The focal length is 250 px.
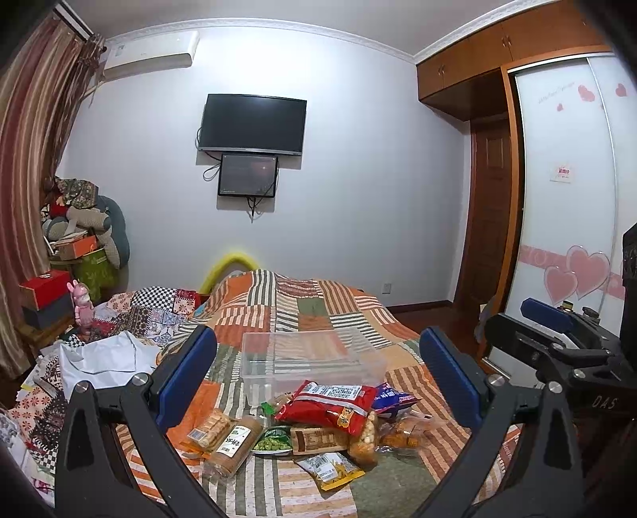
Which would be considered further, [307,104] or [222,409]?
[307,104]

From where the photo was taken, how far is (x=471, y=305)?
2029 mm

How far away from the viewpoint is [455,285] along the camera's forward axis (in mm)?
2284

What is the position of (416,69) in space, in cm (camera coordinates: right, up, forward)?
(93.6, 182.8, 171.9)

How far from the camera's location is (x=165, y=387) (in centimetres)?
6.3

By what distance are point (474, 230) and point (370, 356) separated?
2.17 m

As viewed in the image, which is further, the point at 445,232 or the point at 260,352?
the point at 445,232

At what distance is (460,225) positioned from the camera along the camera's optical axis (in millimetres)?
2205

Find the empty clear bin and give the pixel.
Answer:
[311,358]

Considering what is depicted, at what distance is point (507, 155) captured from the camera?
1554 mm

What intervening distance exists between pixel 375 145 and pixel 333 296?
4.590 feet

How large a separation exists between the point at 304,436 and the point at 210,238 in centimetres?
160.8

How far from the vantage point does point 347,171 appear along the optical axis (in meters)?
1.78

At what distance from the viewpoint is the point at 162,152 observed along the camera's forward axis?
1.37m

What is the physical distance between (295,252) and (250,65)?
5.010ft

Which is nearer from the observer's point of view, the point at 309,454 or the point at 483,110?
the point at 309,454

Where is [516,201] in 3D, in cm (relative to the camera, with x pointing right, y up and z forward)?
(111.0, 31.5, 102.1)

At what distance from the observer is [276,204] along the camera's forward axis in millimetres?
1696
